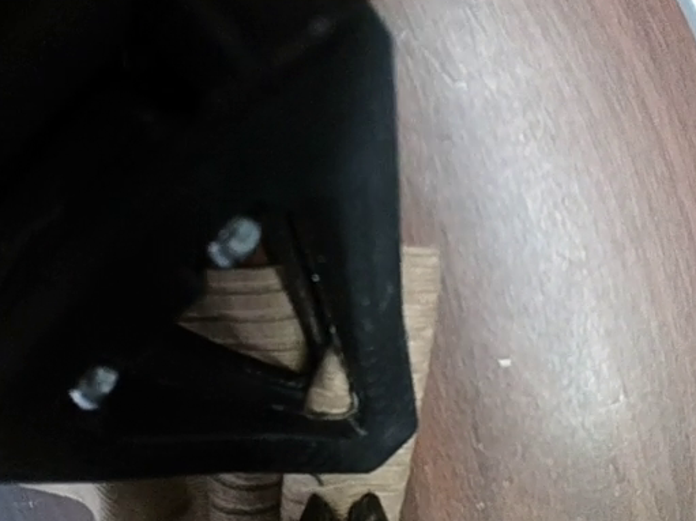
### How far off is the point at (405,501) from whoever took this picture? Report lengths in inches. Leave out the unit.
4.0

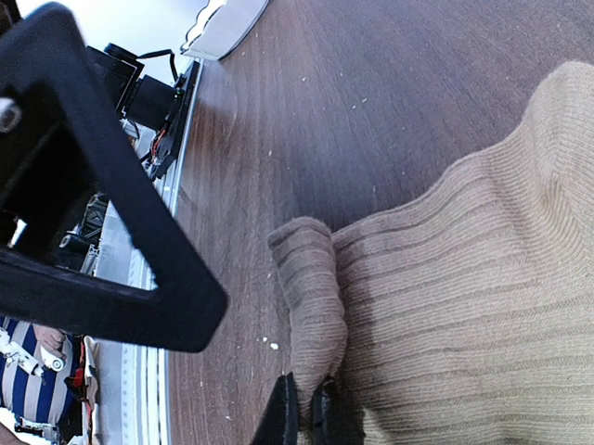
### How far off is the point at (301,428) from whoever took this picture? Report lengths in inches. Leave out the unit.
2.9

